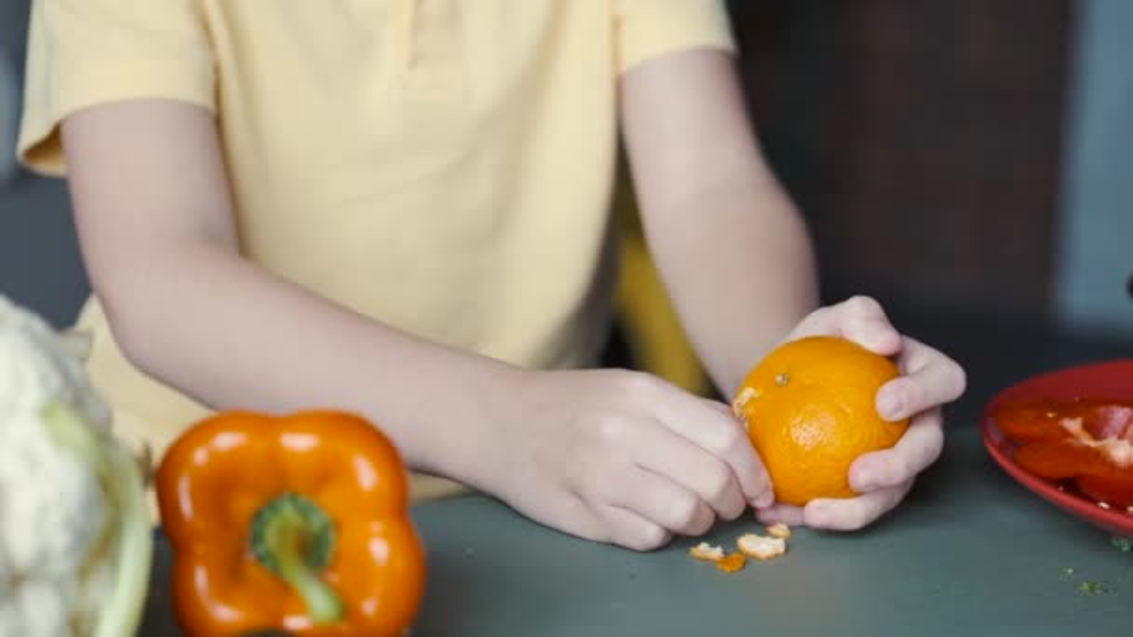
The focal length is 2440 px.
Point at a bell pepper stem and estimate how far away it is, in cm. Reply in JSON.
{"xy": [299, 552], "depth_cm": 78.1}
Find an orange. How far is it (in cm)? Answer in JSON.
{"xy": [817, 414], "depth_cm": 94.5}
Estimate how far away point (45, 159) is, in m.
1.203
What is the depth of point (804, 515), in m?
0.955
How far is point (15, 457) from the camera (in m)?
0.717
